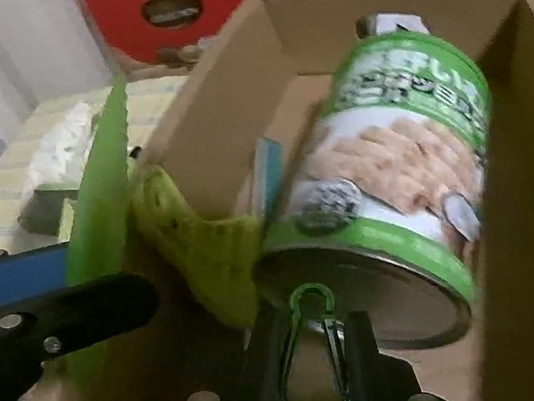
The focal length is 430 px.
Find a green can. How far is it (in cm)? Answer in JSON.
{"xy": [376, 221], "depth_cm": 15.2}
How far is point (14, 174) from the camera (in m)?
0.413
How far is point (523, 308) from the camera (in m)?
0.215
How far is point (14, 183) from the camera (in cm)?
40.1
